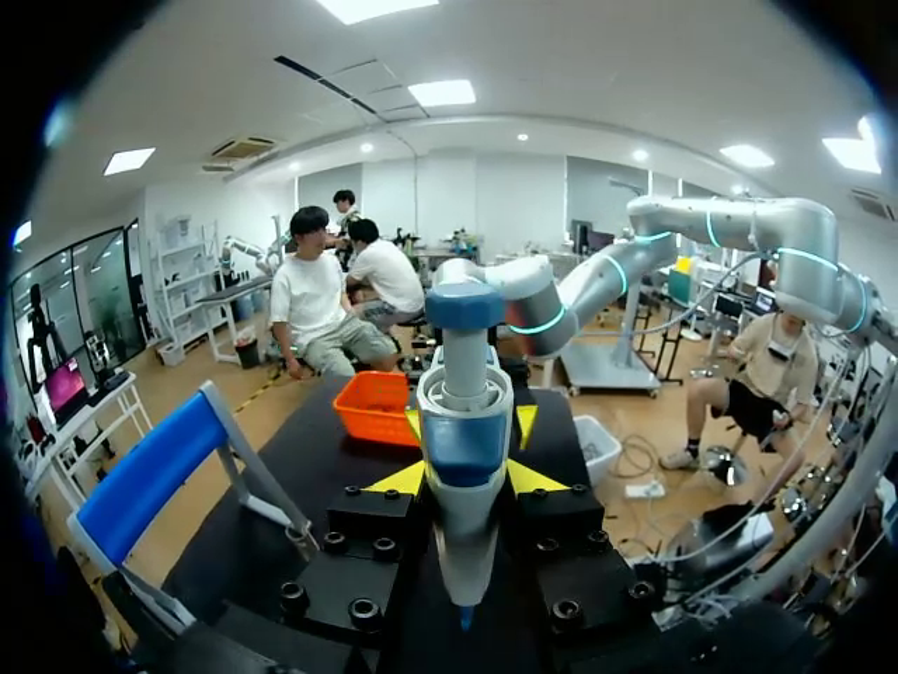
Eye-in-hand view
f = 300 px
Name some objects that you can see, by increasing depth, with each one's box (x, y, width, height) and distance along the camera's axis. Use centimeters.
- orange plastic basket: [333, 371, 87, 76], 71.0 cm
- white power strip: [626, 479, 39, 19], 118.9 cm
- white plastic basket: [574, 416, 48, 70], 133.3 cm
- black trash bin: [236, 340, 25, 29], 244.6 cm
- computer monitor: [568, 219, 24, 35], 450.1 cm
- computer monitor: [587, 230, 28, 23], 457.5 cm

